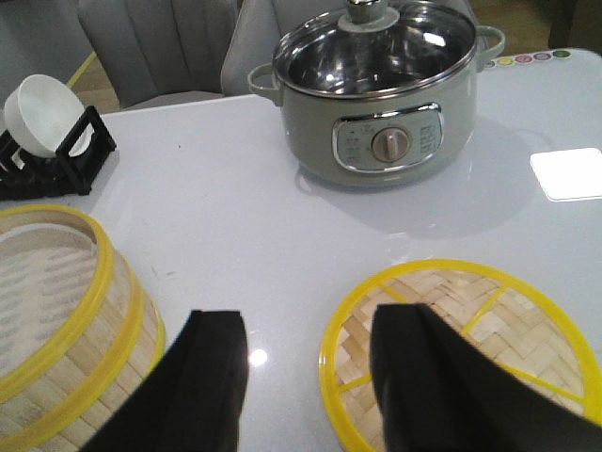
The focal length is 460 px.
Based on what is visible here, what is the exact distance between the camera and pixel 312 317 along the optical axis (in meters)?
0.461

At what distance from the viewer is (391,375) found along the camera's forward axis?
0.286ft

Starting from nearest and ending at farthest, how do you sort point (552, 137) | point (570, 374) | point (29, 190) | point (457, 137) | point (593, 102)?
point (570, 374)
point (457, 137)
point (552, 137)
point (593, 102)
point (29, 190)

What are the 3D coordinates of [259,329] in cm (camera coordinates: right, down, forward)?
(-3.9, 11.4, 46.2)

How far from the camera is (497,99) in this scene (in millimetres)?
671

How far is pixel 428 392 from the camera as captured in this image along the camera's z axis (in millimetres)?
80

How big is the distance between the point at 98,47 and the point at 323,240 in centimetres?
114.9

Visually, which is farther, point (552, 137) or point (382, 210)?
point (552, 137)

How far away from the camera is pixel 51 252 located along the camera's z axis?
1.465ft

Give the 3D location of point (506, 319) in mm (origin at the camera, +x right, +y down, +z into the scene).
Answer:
(176, 88, 394)

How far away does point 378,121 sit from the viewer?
0.483m

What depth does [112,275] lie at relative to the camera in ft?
1.276

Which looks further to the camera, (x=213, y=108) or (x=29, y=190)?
(x=213, y=108)

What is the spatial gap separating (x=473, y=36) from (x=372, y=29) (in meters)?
0.113

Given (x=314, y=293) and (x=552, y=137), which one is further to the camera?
(x=552, y=137)

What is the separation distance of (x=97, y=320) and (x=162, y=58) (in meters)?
1.235

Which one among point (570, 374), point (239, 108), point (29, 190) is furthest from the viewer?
point (239, 108)

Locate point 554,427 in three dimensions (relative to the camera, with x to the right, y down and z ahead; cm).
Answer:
(3.5, 2.9, 6.4)

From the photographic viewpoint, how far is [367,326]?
41.4 centimetres

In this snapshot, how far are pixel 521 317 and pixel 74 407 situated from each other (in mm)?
369

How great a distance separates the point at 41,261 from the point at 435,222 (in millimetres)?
407

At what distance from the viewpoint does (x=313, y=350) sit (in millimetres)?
436

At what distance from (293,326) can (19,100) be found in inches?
18.47
